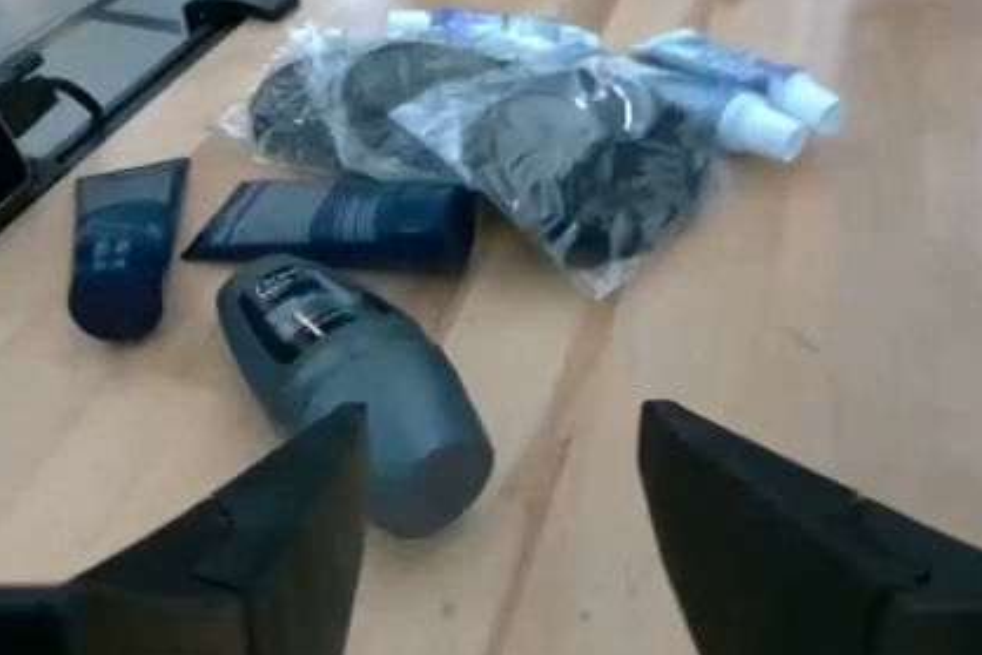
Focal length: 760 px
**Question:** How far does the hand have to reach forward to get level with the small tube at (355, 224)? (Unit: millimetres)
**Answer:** 147 mm

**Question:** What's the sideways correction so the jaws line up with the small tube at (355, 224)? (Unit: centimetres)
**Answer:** 3.5 cm to the left

